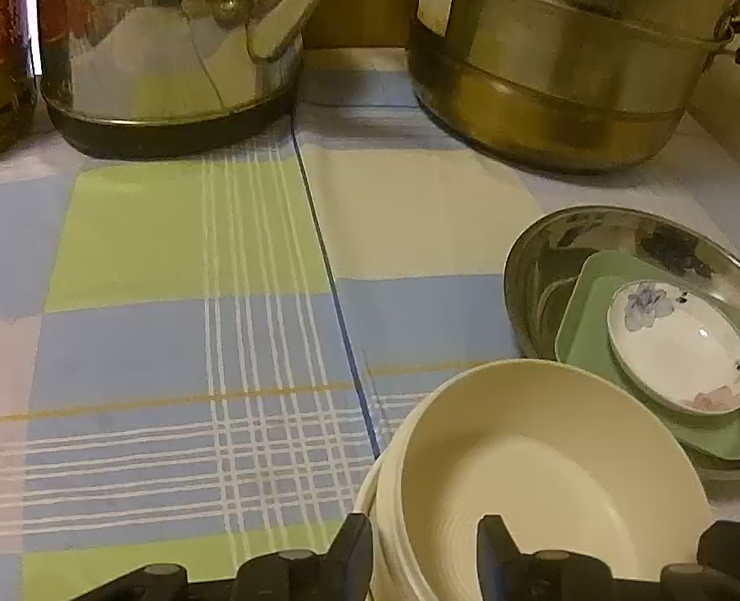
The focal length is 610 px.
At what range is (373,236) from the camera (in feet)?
1.34

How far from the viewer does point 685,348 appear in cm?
35.7

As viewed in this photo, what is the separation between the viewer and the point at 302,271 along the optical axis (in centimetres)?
38.1

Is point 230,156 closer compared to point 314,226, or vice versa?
point 314,226

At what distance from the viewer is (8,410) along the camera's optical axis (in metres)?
0.28

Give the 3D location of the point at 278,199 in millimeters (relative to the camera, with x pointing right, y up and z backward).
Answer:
(-65, 72, -428)

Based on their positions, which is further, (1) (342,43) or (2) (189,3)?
(1) (342,43)

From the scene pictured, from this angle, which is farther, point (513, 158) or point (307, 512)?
point (513, 158)

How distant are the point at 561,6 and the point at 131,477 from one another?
39.8cm

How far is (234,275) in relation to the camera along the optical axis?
374 mm

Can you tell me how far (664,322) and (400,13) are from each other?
0.43 metres

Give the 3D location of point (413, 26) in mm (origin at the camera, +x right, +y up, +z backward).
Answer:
(33, 239, -493)

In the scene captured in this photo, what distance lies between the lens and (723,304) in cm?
37.7

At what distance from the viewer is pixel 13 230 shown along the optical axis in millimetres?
381

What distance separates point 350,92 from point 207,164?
6.66 inches

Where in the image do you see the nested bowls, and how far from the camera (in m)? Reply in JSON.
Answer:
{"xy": [526, 482], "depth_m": 0.199}

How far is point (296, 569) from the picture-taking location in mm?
99

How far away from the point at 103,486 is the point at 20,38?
0.37 metres
